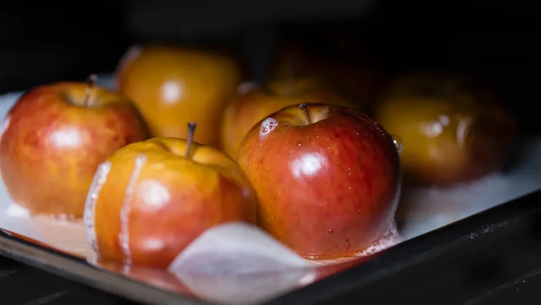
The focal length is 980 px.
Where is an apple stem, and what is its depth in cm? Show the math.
Pixel: (190, 137)
Endpoints: (187, 158), (192, 121)
Apparent size = sqrt((192 - 187)^2 + (158 - 121)^2) = 37 px
Real size: about 1.6 cm
Depth = focal length * real size / apparent size = 980 * 1.6 / 37 = 42.4 cm
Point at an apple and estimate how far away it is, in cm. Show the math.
Pixel: (164, 199)
Endpoints: (86, 226), (243, 173)
Apparent size = sqrt((243 - 86)^2 + (226 - 173)^2) = 166 px
Real size: about 7.0 cm
Depth = focal length * real size / apparent size = 980 * 7.0 / 166 = 41.3 cm
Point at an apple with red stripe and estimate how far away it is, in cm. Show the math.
Pixel: (323, 179)
Endpoints: (256, 124), (384, 231)
Apparent size = sqrt((384 - 256)^2 + (231 - 124)^2) = 167 px
Real size: about 7.5 cm
Depth = focal length * real size / apparent size = 980 * 7.5 / 167 = 44.0 cm
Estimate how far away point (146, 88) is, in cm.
57.6
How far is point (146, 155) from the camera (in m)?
0.420
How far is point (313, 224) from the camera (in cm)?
43.7
